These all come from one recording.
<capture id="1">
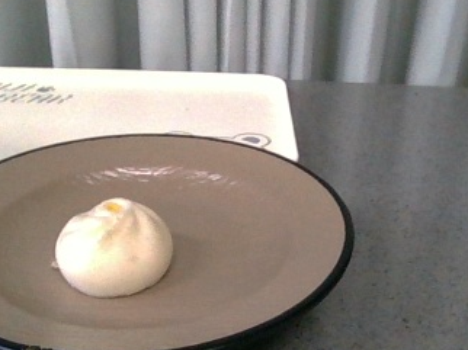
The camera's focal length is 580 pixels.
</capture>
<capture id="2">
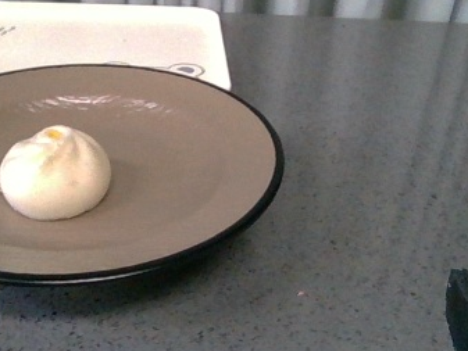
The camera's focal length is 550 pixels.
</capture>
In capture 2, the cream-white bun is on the left.
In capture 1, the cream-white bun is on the left.
